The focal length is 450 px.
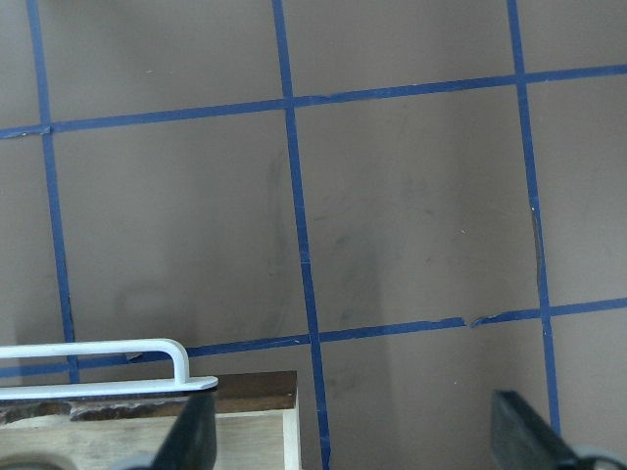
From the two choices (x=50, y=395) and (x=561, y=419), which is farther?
(x=561, y=419)

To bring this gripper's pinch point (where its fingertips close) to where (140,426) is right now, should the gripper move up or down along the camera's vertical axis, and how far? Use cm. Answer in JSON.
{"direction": "down", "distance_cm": 8.8}

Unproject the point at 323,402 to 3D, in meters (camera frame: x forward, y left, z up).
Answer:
(0.466, -0.005, -0.176)

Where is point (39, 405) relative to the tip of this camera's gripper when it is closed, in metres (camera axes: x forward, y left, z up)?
(0.135, 0.193, -0.054)

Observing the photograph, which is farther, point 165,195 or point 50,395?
point 165,195

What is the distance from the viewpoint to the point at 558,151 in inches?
18.42

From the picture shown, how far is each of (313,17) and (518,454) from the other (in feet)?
1.448

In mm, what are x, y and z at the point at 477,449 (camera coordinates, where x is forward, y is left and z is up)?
(470, -165, -227)

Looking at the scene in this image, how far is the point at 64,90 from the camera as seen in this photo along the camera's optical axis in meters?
0.455

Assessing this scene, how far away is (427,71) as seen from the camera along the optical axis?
46.4 cm

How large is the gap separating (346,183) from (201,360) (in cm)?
23.4

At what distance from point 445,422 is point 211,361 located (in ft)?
0.819

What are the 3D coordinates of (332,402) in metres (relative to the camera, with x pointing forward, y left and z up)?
(0.466, -0.014, -0.176)

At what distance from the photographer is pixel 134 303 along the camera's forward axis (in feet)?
1.510

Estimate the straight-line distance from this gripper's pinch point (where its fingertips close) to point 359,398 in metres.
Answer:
0.328

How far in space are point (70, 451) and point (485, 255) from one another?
1.337 feet

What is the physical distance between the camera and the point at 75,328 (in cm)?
46.0

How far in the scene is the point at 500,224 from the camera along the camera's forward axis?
0.467m

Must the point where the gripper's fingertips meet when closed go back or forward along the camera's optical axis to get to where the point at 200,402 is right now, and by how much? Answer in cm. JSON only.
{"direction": "back", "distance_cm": 2.3}

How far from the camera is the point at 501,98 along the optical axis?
46.6 centimetres

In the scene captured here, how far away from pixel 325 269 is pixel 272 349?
9.8 cm

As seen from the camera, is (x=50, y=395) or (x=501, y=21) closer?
(x=50, y=395)

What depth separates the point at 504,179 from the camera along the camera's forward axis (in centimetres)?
46.7

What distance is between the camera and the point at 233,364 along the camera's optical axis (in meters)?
0.463

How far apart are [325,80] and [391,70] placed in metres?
0.068
